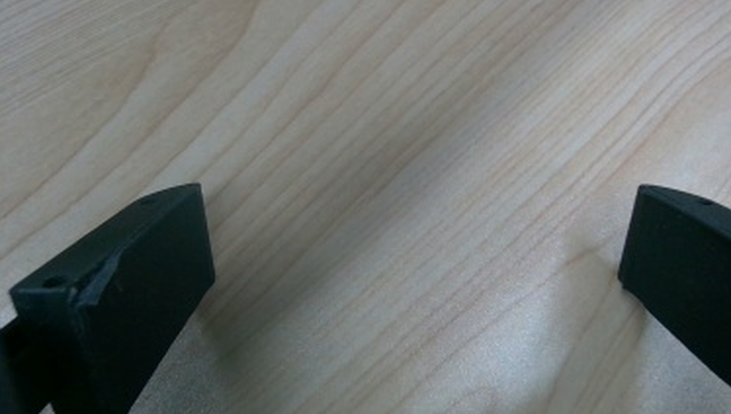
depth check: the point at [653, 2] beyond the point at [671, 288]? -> Yes
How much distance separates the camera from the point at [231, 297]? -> 9.7 centimetres
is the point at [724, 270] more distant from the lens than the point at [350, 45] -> No
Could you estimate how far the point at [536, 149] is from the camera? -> 10.8 centimetres
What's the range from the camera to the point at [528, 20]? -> 12.5 centimetres
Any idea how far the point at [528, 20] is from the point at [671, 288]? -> 8.8 centimetres
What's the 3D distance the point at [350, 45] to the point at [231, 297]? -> 7.8 centimetres
